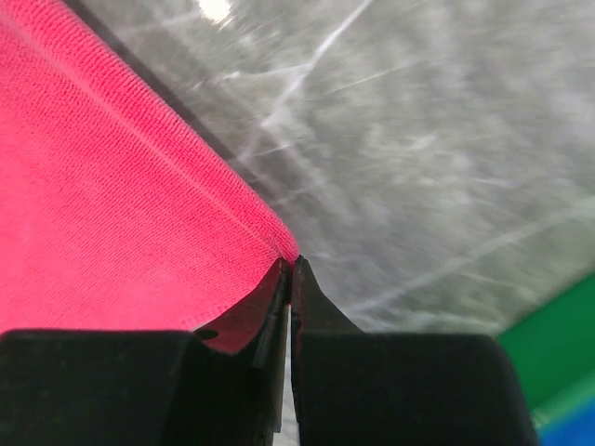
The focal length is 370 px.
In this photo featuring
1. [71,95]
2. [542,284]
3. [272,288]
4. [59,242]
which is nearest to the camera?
[272,288]

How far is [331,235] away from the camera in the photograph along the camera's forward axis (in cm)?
18.8

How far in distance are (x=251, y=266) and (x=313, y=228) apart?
0.119 ft

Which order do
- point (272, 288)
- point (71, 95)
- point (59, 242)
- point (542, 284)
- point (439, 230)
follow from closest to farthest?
point (272, 288)
point (71, 95)
point (59, 242)
point (439, 230)
point (542, 284)

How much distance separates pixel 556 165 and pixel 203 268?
0.189 meters

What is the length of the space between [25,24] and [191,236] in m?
0.098

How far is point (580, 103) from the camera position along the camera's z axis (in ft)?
0.586

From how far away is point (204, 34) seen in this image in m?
0.145

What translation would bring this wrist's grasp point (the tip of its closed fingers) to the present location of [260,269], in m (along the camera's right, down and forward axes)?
(-0.016, 0.005, 0.025)

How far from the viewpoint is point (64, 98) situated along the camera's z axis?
139 mm

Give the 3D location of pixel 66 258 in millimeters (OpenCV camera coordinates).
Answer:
(-111, 18, 169)

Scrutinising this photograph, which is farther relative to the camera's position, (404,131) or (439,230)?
(439,230)

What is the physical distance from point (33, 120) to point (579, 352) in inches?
10.80

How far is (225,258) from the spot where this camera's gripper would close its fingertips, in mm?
40

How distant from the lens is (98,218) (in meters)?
0.161

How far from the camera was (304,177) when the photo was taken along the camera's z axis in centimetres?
17.4

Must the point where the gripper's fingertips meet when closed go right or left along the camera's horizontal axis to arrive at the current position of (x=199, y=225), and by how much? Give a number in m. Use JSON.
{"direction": "left", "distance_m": 0.042}

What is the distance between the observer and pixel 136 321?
0.189 meters

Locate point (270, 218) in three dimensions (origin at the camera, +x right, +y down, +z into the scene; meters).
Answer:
(-0.015, -0.001, 0.161)

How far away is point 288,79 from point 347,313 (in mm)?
129

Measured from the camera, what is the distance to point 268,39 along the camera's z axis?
149 mm

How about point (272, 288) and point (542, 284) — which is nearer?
point (272, 288)

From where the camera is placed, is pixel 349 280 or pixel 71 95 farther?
pixel 349 280

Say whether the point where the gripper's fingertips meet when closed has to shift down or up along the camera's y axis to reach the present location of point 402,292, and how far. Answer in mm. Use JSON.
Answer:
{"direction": "down", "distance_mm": 22}

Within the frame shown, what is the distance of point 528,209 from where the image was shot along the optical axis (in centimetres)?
19.9

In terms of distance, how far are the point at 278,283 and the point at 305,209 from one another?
0.236ft

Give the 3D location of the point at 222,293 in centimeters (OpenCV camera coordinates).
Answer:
(-4.1, 3.6, 18.2)
